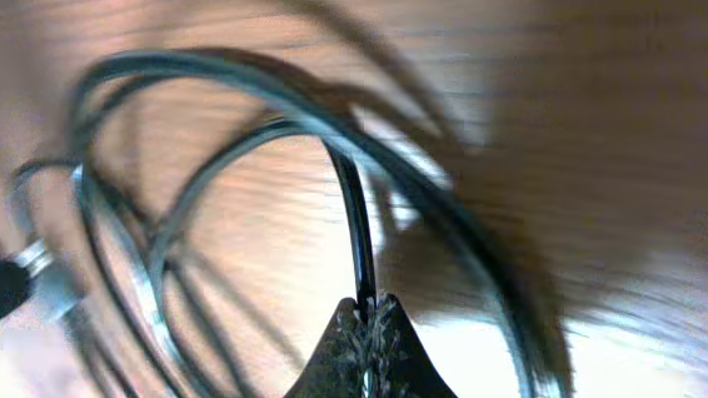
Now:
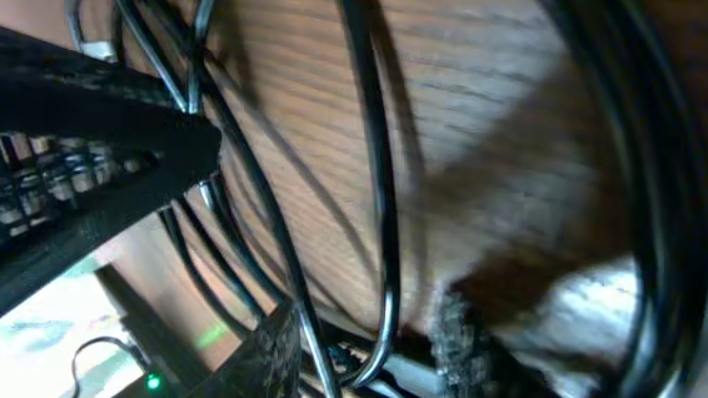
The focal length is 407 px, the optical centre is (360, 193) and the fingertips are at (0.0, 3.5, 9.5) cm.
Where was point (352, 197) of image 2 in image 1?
[299, 333]
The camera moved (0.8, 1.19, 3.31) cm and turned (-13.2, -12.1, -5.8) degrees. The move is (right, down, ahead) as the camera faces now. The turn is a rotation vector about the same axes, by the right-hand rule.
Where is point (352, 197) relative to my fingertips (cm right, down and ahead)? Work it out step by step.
In image 1: (299, 333)
Lens distortion: small
With the camera's turn undone = (299, 333) rotated by (13.2, 12.1, 5.8) degrees = (378, 231)
Disparity in y = 231 - 197 = 34 px
Pixels from centre = 231 - 193 = 38 px
Depth = (focal length * move down - pixels from centre * move ahead) / disparity = (407 * 1.19 - 38 * 3.31) / 34 = (484.33 - 125.78) / 34 = 358.55 / 34 = 10.5 cm
Right of the camera = (x - centre x) * depth / focal length = (352 - 360) * 10.5 / 407 = -0.2 cm
Down from the camera = (y - centre y) * depth / focal length = (197 - 193) * 10.5 / 407 = 0.1 cm
From the fingertips = (right, down, depth) - fingertips = (-0.2, 0.1, 10.5) - (0.0, 3.5, 9.5) = (-0.2, -3.4, 1.0) cm
If I closed now, would that point be between the fingertips? no
